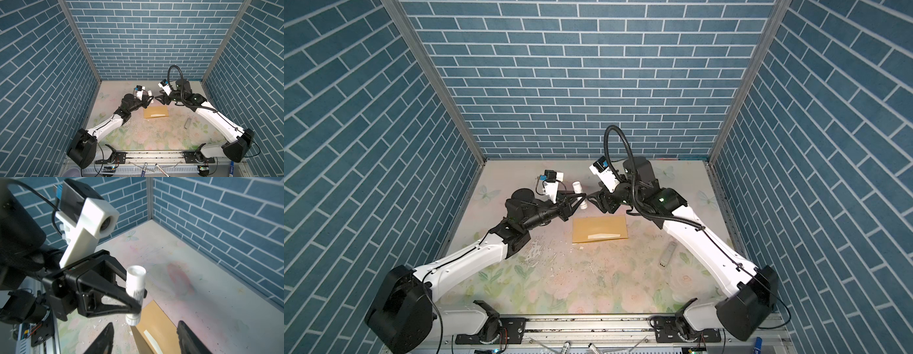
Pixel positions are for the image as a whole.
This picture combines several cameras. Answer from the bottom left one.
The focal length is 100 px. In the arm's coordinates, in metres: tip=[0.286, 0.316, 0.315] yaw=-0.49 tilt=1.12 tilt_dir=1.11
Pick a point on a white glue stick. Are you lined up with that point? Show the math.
White glue stick: pixel (136, 282)
Where the gripper would land, going straight down: (148, 344)
Gap right in the picture: about -0.008 m
Gap up in the picture: about 0.043 m
Picture right, in the arm's axes = (cos(yaw), sin(yaw)) = (cos(-0.49), sin(-0.49)) = (0.882, -0.471)
Picture up, in the arm's axes = (-sin(yaw), cos(yaw)) = (0.471, 0.882)
Move = gap right * picture right + gap up * picture up = -0.008 * (0.882, -0.471) + 0.043 * (0.471, 0.882) = (0.013, 0.042) m
Goal = tip + move = (0.286, 0.316) + (0.013, 0.042) = (0.299, 0.358) m
Length of the move = sqrt(0.013^2 + 0.042^2) = 0.044 m
Lined up (within 0.02 m)? 0.044 >= 0.02, so no
